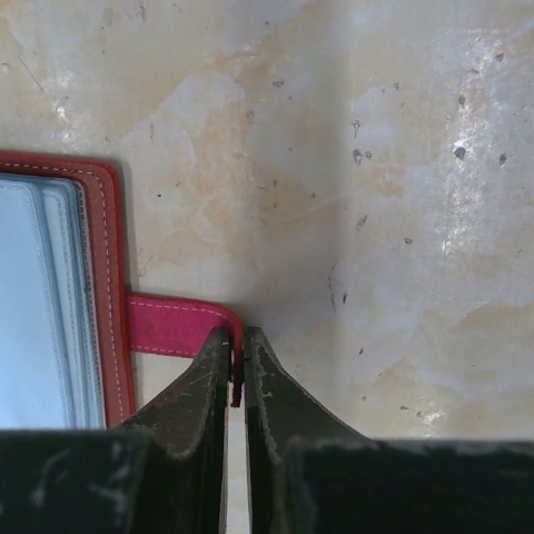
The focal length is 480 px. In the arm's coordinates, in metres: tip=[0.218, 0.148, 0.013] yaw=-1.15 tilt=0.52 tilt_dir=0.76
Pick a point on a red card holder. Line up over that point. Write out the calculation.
Red card holder: at (159, 325)
Where the gripper would land: (241, 333)
Error right in the picture ~ -0.026 m
Error up in the picture ~ 0.002 m
Picture right, in the arm's axes = (cos(yaw), sin(yaw)) = (cos(-1.15), sin(-1.15)) = (0.408, -0.913)
Picture up, in the arm's axes = (-sin(yaw), cos(yaw)) = (0.913, 0.408)
Move = error right * picture right + error up * picture up = -0.026 * (0.408, -0.913) + 0.002 * (0.913, 0.408) = (-0.009, 0.025) m
Target = tip + move = (0.218, 0.148) + (-0.009, 0.025) = (0.209, 0.173) m
Distance to move = sqrt((-0.009)**2 + 0.025**2) = 0.027 m
Already lined up (within 0.02 m)? 0.027 >= 0.02, so no
